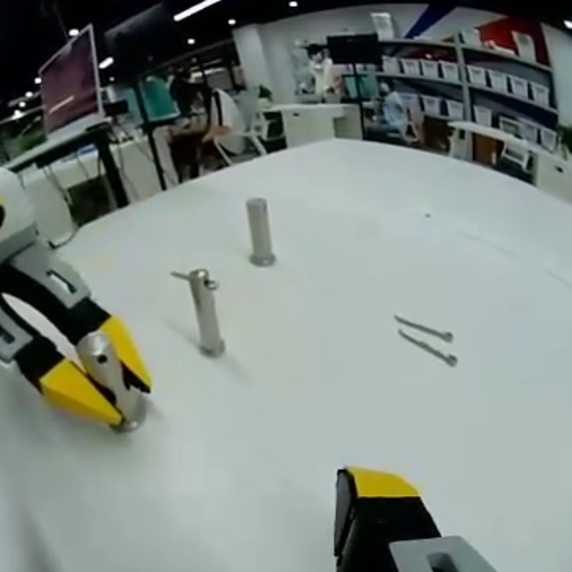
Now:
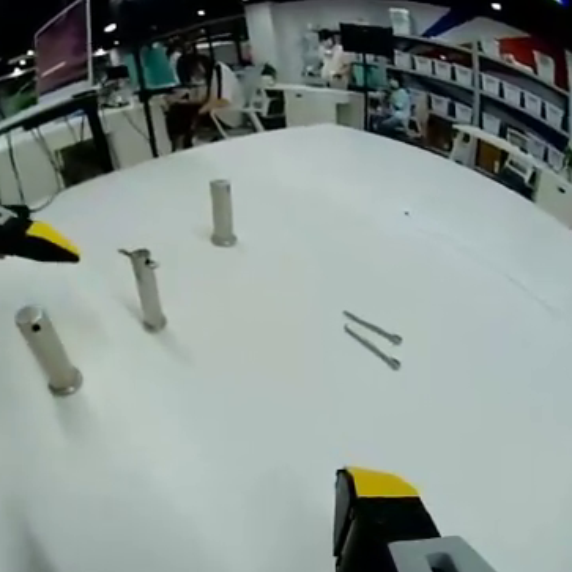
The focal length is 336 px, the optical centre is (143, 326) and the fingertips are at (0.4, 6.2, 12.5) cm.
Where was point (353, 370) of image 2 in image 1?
[415, 373]
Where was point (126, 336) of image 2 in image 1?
[187, 363]
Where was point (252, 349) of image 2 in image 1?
[316, 363]
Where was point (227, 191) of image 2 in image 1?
[264, 209]
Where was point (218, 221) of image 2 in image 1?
[256, 241]
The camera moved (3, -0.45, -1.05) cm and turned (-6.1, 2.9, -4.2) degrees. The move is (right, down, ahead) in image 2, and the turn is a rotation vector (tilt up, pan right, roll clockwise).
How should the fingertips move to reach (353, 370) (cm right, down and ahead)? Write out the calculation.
Match in image 1: (415, 373)
Lens distortion: too large to triangulate
Depth ≈ 18.6 cm
Right of the camera ≈ 13.6 cm
Down from the camera ≈ 2.9 cm
From the fingertips = (right, down, depth) - fingertips = (13.6, 2.9, 18.6) - (0.4, 6.2, 12.5) = (13.2, -3.3, 6.1) cm
Between the fingers? no
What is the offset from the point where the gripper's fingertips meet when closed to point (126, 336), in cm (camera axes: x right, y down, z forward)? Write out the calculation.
Match in image 1: (187, 363)
Lens distortion: small
With the camera's turn undone = (187, 363) rotated by (6.1, -2.9, 4.2) degrees = (168, 329)
Shift in x = 168 - 126 = 42 px
Pixels from centre = 168 - 143 = 25 px
Depth = (focal length × move right - pixels from centre × move ahead) / shift = (336 × 3 - 25 × (-1.05)) / 42 = (1008 - (-26.25)) / 42 = 1034.25 / 42 = 24.6 cm
Right of the camera = (x - centre x) × depth / focal length = (126 - 143) × 24.6 / 336 = -1.2 cm
Down from the camera = (y - centre y) × depth / focal length = (336 - 326) × 24.6 / 336 = 0.7 cm
From the fingertips = (right, down, depth) - fingertips = (-1.2, 0.7, 24.6) - (0.4, 6.2, 12.5) = (-1.6, -5.5, 12.1) cm
Between the fingers? no
